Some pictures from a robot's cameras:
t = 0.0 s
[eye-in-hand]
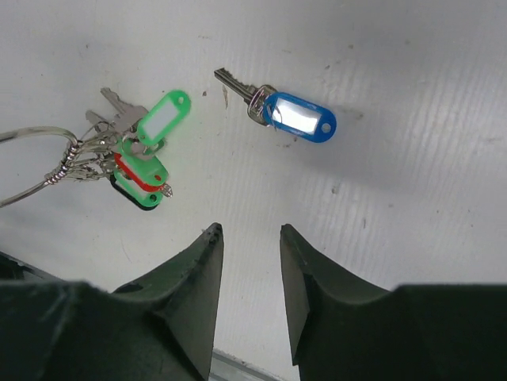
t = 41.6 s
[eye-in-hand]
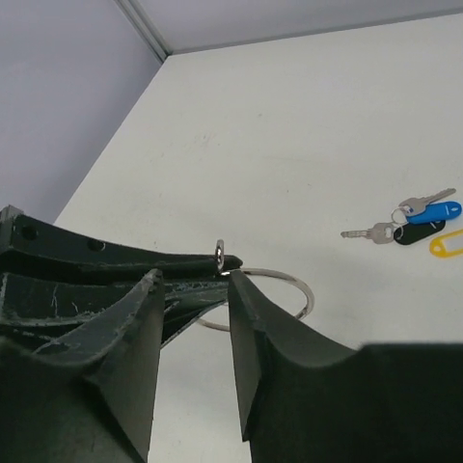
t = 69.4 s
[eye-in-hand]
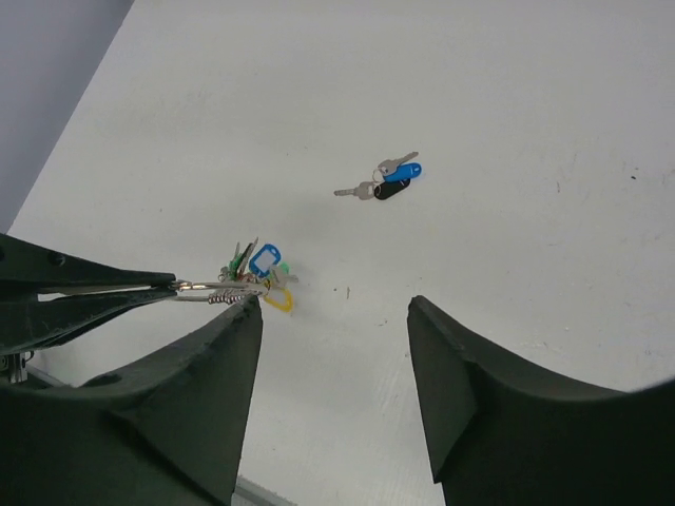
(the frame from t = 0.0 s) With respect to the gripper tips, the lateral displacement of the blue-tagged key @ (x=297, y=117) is 2.9 cm to the right.
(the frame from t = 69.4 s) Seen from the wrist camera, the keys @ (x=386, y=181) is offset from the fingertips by 6.0 cm to the right.
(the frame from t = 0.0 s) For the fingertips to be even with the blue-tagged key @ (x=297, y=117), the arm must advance 8.2 cm.
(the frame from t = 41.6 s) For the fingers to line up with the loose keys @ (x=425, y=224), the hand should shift 22.4 cm to the right.
